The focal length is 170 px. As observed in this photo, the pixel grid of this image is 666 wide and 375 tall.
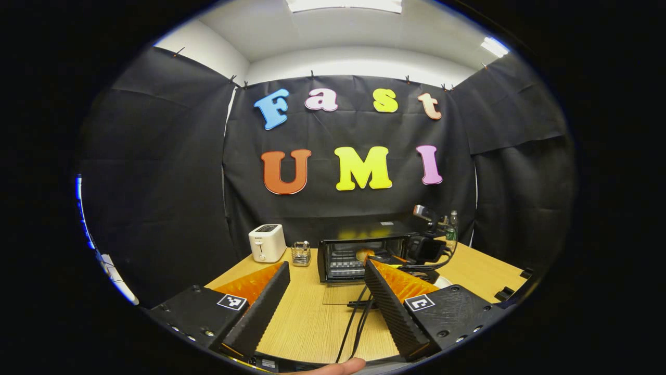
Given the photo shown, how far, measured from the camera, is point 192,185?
0.64 m

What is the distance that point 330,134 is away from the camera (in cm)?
90.7

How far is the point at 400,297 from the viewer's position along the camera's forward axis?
76 millimetres

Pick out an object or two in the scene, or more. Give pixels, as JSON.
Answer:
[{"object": "wood-grain tabletop", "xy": [312, 317]}]

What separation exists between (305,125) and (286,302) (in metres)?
0.97

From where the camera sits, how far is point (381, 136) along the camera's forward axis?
90.5 cm

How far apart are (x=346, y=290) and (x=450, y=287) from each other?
448 mm

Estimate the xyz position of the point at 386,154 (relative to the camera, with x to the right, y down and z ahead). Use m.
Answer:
(0.319, -0.234, 0.888)

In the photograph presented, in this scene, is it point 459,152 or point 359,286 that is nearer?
point 359,286

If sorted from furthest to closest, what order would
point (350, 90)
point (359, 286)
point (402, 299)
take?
point (350, 90) → point (359, 286) → point (402, 299)

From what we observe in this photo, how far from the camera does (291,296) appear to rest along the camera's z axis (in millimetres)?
385

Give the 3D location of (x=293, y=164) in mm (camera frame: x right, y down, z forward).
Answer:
(-203, -167, 900)

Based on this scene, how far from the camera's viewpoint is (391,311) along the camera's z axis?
69mm

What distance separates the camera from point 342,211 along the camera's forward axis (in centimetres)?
87.5

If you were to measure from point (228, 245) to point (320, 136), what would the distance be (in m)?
0.94

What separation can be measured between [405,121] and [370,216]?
71.3 cm

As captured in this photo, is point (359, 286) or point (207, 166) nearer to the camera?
point (359, 286)

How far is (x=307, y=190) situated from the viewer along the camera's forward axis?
889 millimetres
